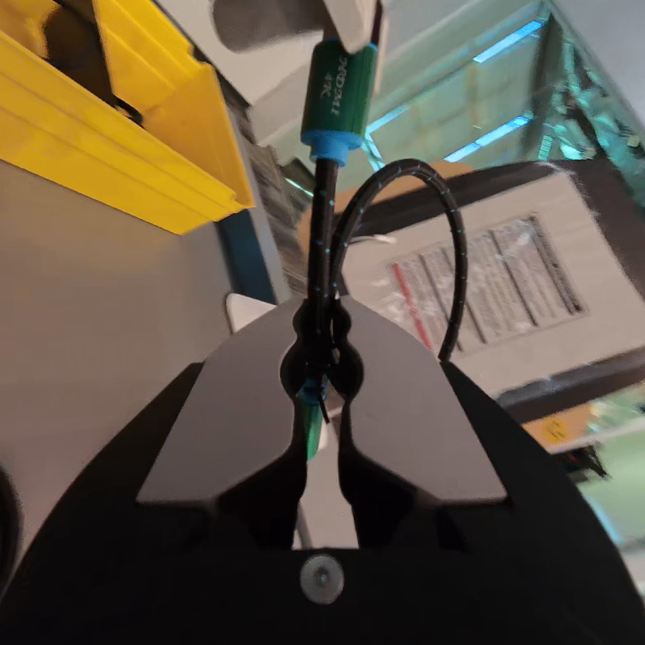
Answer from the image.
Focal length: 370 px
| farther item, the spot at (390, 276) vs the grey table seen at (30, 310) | spot at (390, 276) |
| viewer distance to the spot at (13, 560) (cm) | 19.7 |
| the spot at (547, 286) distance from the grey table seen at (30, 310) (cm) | 46.7 |
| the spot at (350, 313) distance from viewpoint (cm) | 11.6 |
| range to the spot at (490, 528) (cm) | 6.0 |
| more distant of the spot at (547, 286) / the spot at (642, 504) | spot at (642, 504) |
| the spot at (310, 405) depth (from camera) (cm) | 13.0 |
